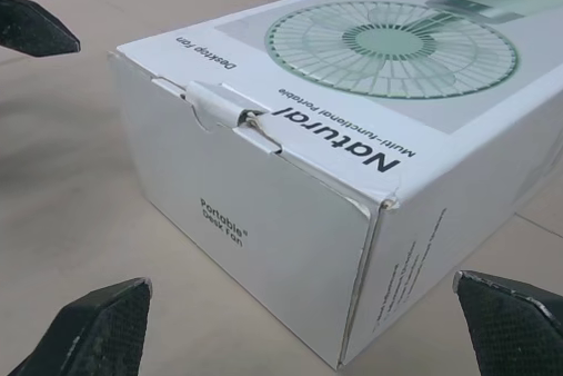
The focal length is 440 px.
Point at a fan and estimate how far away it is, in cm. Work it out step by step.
Position in the image: (370, 48)
Edges: (267, 44), (517, 55)
Span in the image = √((517 − 267)² + (55 − 44)²) = 250 px
Real span ≈ 11.3 cm
Depth = focal length × real span ÷ span in the image = 440 × 11.3 ÷ 250 = 19.9 cm
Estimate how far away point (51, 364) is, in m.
0.062
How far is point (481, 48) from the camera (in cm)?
20.2
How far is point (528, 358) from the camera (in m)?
0.074
